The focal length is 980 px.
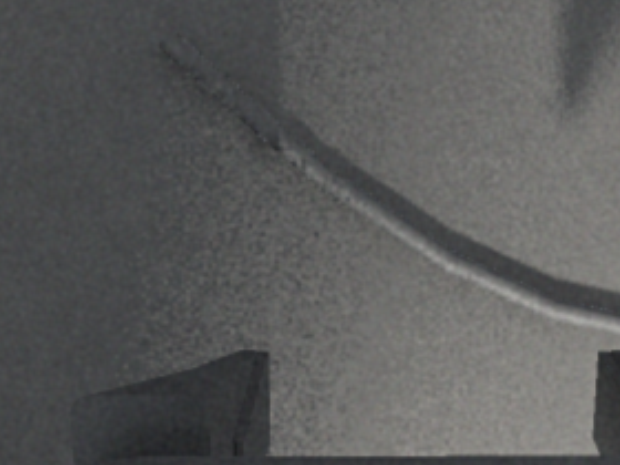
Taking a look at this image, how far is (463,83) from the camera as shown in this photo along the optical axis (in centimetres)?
20.1

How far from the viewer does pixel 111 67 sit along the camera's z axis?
197 mm

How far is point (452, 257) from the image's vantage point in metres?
0.196

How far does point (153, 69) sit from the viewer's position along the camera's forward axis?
0.647ft

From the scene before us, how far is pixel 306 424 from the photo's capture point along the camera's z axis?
0.199 metres

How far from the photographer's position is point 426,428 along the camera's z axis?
200 millimetres

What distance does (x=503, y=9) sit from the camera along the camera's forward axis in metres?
0.202

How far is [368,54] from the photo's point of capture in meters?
0.200

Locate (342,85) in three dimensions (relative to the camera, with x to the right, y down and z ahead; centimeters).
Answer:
(0.7, -3.0, 20.0)

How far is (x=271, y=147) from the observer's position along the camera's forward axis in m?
0.199

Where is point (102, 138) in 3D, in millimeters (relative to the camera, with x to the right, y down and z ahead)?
(-40, -19, 196)
